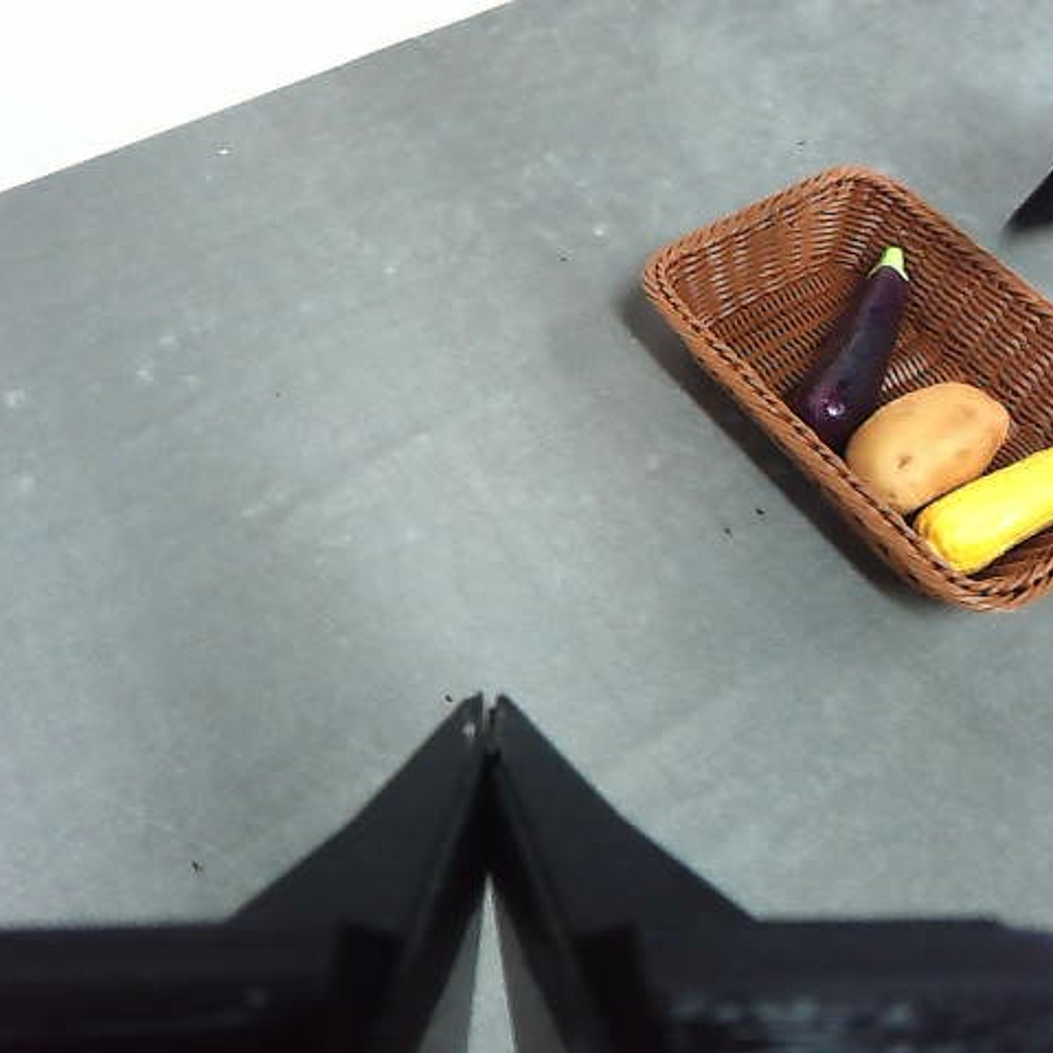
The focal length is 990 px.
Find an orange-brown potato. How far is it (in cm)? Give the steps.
Location: (924, 446)
Edge pixels: (860, 480), (998, 403)
Size in the image = sqrt((998 - 860)^2 + (480 - 403)^2) = 158 px
True size: about 9.3 cm
Depth = focal length * true size / size in the image = 990 * 9.3 / 158 = 58.3 cm
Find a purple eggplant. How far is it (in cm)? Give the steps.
Location: (854, 354)
Edge pixels: (834, 328), (888, 361)
Size in the image = sqrt((888 - 834)^2 + (361 - 328)^2) = 63 px
True size: about 3.9 cm
Depth = focal length * true size / size in the image = 990 * 3.9 / 63 = 61.3 cm
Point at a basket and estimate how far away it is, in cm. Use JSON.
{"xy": [744, 273], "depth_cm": 66.0}
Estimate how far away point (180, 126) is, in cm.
79.7
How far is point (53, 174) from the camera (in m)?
0.766
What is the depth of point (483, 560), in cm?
57.5
